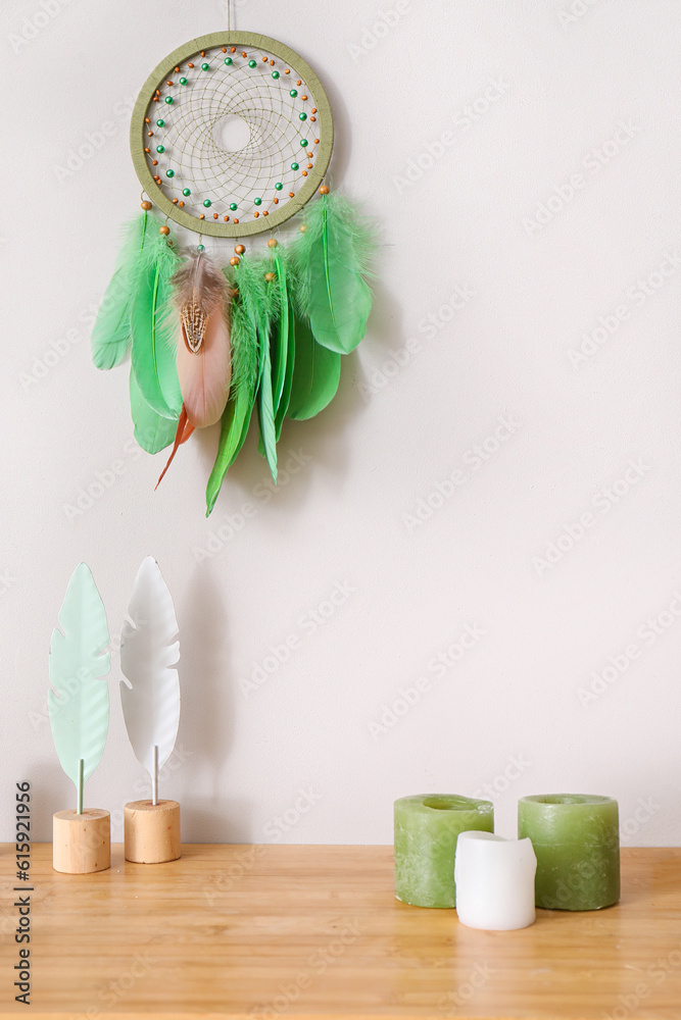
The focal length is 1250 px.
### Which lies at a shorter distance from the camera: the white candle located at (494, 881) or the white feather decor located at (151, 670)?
The white candle, by the look of it.

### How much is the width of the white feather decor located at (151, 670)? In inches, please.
1.7in or so.

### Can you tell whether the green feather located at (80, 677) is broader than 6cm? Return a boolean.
false

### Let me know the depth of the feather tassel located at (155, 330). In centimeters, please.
That's 101.5cm.

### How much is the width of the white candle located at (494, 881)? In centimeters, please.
5.3cm, roughly.

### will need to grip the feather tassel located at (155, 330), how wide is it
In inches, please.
Roughly 1.3in.

